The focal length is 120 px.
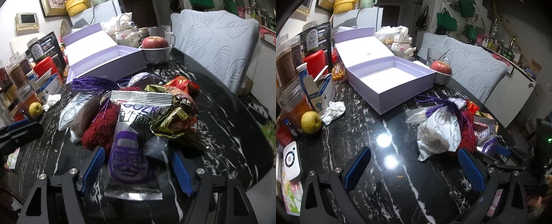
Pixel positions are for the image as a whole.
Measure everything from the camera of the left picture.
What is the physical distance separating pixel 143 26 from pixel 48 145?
4.065m

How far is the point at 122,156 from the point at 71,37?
0.671m

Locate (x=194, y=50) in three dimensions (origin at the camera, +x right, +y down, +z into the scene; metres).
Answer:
(0.262, -0.287, 0.441)

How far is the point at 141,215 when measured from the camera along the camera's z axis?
0.290 ft

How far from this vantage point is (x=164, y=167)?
0.126m

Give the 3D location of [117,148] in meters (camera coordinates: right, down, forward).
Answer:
(-0.018, 0.031, 0.096)

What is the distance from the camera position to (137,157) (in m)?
0.092

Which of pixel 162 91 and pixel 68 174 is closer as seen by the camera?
pixel 68 174

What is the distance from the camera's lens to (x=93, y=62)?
434 millimetres

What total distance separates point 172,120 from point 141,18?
408.0cm

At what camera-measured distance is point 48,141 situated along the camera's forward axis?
0.199 meters

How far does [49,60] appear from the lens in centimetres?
35.3

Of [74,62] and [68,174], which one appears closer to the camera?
[68,174]

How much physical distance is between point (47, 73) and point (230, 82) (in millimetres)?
656

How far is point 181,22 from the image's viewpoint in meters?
0.453

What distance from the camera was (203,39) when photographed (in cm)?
37.2

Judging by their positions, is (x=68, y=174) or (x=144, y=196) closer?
(x=68, y=174)

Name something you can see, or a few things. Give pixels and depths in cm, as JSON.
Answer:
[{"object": "padded chair", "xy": [220, 44], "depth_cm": 29.7}, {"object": "metal bowl", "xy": [155, 50], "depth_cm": 27.3}, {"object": "silver-and-purple snack bag", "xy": [134, 153], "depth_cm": 9.1}, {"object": "gold wrapper", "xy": [177, 120], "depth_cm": 10.0}, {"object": "red wrapper", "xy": [182, 84], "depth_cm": 18.2}, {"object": "purple tassel", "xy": [90, 85], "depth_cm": 15.6}]
